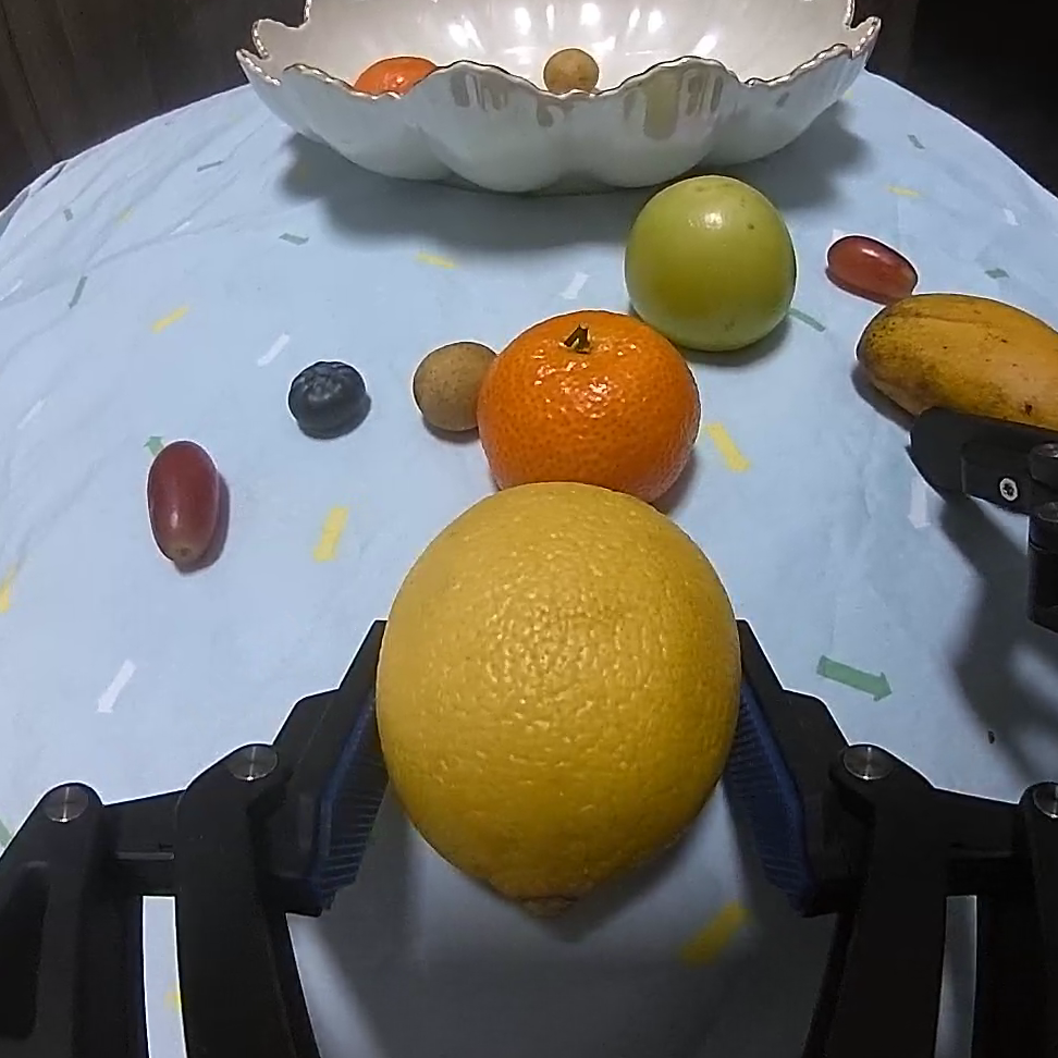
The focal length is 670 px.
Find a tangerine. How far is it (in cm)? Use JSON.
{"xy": [589, 406], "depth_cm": 12.7}
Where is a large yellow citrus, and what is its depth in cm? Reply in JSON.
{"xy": [556, 684], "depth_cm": 7.4}
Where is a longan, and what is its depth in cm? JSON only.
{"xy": [569, 71], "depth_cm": 27.8}
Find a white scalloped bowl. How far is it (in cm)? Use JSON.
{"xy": [807, 118], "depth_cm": 20.6}
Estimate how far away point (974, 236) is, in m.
0.22
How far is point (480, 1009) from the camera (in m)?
0.08
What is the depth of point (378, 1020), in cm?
8.0
